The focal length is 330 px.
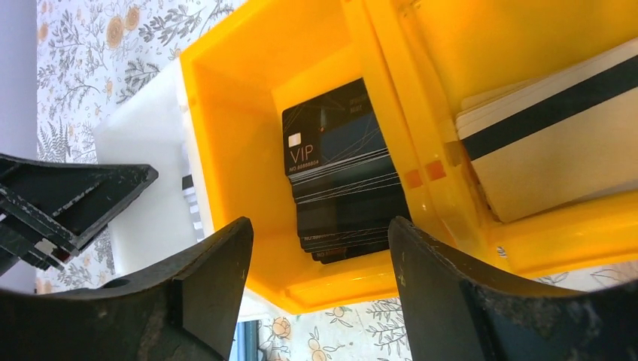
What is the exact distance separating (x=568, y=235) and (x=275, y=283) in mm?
150

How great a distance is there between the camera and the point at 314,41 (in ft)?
0.680

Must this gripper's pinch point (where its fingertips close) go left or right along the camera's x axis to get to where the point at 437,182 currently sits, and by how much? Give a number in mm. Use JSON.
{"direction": "right", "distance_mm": 46}

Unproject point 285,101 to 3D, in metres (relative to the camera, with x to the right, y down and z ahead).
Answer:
(-0.027, -0.061, 0.242)

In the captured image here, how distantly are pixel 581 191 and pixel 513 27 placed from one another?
0.306 feet

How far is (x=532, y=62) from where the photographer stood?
0.170 m

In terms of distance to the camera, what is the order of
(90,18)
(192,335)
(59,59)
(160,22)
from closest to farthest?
1. (192,335)
2. (160,22)
3. (90,18)
4. (59,59)

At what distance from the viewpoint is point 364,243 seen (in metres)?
0.206

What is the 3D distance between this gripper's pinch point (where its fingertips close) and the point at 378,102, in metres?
0.059

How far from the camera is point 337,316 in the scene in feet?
0.776

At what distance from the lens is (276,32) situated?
19.5cm

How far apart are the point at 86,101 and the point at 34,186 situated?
28.0 cm

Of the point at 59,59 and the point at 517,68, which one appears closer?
the point at 517,68

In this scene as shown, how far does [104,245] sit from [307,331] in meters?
0.314

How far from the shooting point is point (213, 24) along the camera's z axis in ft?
1.004

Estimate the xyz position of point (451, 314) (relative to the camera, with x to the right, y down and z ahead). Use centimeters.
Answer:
(3.1, 3.1, 7.7)

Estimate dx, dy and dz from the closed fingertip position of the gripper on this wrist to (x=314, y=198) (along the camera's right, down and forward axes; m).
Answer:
(-0.004, -0.009, 0.074)

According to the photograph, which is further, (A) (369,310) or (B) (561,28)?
(A) (369,310)

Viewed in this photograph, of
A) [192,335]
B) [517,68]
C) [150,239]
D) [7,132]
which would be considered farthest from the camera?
[7,132]

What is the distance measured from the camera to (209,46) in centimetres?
19.4

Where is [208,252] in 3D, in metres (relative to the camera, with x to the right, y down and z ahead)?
(-0.034, 0.021, 0.099)

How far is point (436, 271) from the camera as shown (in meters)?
0.087

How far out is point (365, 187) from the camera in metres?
0.207

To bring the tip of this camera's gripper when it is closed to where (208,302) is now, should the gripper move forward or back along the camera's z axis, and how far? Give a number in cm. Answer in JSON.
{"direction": "back", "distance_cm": 5.7}

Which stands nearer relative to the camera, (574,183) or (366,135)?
(574,183)

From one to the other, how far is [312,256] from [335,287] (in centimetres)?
3.5

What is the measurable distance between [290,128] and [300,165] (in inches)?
1.16
